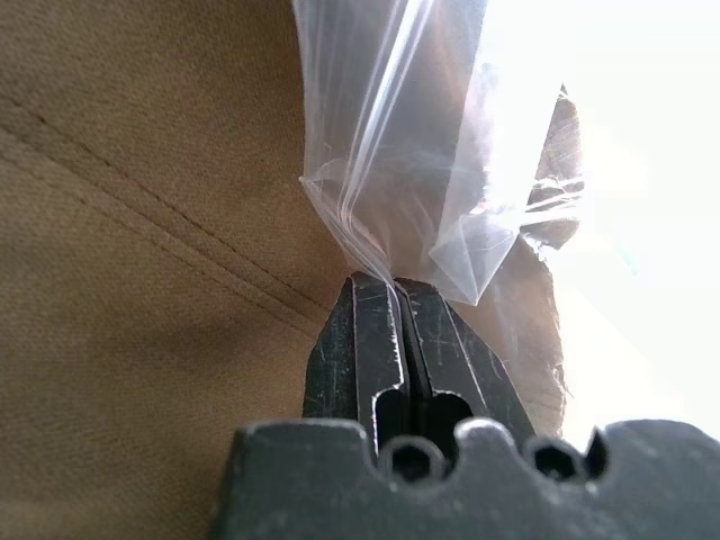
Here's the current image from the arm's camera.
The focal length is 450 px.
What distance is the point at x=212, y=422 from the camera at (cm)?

10.4 cm.

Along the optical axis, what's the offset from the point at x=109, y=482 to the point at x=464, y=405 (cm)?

-3.0 cm.

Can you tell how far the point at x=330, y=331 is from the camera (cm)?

7.3 cm.

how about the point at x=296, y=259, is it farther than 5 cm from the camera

Yes.

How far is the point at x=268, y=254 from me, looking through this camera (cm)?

10.7 cm.

